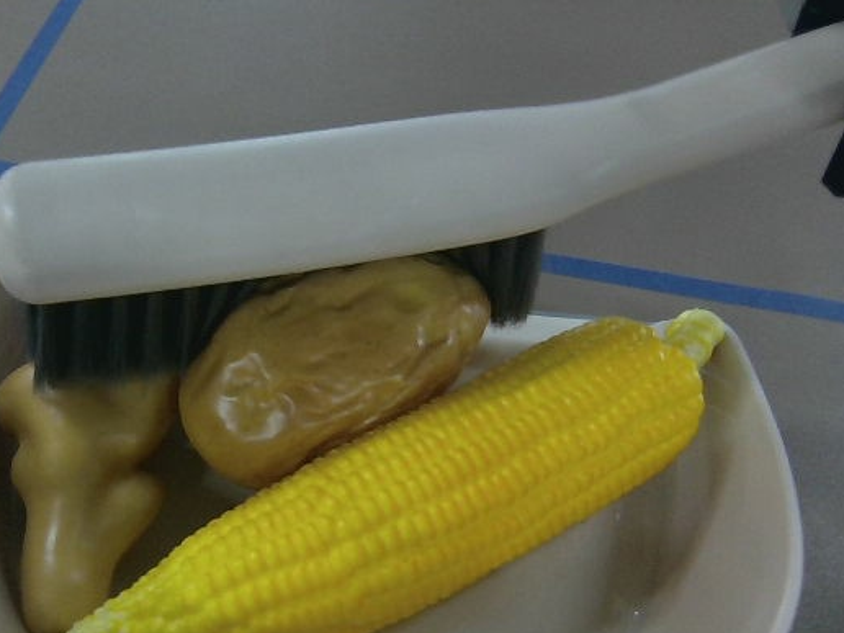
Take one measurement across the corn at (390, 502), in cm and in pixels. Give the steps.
Real size ≈ 4.4 cm
Edge pixels: (358, 440), (441, 599)
Size in the image = √((441 - 358)² + (599 - 440)²) = 179 px
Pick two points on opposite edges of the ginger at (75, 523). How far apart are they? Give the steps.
Real size ≈ 6.0 cm
Edge pixels: (66, 630), (87, 384)
Size in the image = √((87 - 66)² + (630 - 384)²) = 247 px
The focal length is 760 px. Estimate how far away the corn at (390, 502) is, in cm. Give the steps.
Depth = focal length · real size / size in the image = 760 · 4.4 / 179 = 18.7 cm
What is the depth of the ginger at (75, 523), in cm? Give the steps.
Depth = focal length · real size / size in the image = 760 · 6.0 / 247 = 18.5 cm
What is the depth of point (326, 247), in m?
0.169
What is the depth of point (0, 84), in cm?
32.7
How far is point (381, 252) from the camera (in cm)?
17.5
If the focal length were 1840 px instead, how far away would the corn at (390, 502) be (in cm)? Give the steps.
Depth = focal length · real size / size in the image = 1840 · 4.4 / 179 = 45.2 cm
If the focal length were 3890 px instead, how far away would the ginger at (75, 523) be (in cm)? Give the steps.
Depth = focal length · real size / size in the image = 3890 · 6.0 / 247 = 94.5 cm
